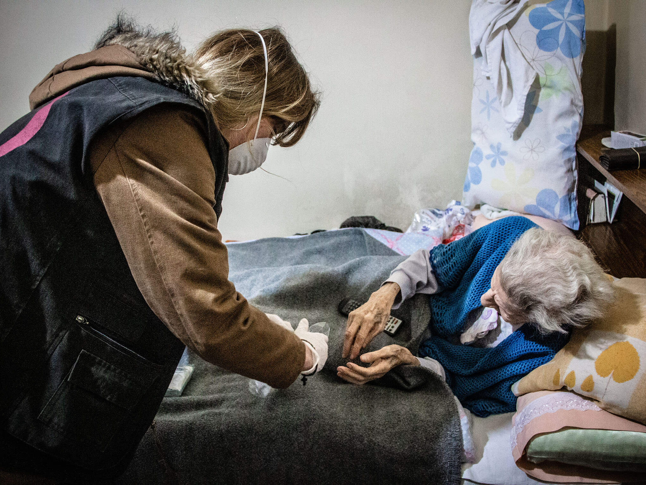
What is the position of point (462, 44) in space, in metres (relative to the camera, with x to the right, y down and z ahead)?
(0.66, -0.94, 2.15)

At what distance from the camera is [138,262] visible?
73cm

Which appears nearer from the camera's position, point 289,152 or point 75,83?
point 75,83

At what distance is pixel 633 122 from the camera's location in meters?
1.74

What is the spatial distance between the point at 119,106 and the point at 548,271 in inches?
40.5

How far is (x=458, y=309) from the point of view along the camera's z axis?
149 cm

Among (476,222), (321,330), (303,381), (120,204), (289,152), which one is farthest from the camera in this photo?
(289,152)

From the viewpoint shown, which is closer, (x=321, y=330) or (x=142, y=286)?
(x=142, y=286)

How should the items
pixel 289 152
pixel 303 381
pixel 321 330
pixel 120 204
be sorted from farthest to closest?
pixel 289 152
pixel 321 330
pixel 303 381
pixel 120 204

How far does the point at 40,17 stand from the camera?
210 centimetres

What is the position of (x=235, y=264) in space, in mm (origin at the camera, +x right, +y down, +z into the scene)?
(-369, 94, 1926)

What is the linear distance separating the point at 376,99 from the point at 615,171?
1.18m

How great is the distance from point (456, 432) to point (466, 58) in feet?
5.59

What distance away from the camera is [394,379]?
54.6 inches

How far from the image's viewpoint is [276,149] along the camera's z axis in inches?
93.4

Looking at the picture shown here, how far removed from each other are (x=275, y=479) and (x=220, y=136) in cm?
98

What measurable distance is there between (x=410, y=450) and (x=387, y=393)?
179 mm

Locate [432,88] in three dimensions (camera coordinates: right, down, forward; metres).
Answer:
(0.54, -0.76, 2.23)

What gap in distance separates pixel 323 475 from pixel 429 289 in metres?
0.69

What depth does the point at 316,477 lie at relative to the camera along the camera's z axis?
4.20ft

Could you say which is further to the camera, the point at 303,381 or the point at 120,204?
the point at 303,381

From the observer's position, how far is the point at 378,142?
7.71 ft

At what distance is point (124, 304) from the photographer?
0.85 metres
